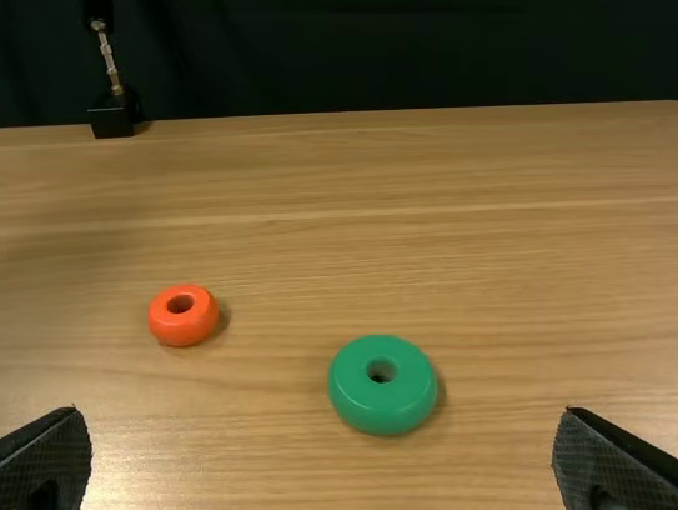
How far is the dark curtain at 427,36 from the surface at 488,344?
Measured in 3D, the distance from the dark curtain at 427,36 to the surface at 488,344 is 0.495 metres.
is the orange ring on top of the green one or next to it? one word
next
Determine whether the dark curtain at 427,36 or the surface at 261,353 is closer to the camera.
Of the surface at 261,353 and the dark curtain at 427,36, the one nearer the lens is the surface at 261,353.
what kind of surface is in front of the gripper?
a light wooden tabletop
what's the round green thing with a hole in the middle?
a thick green ring
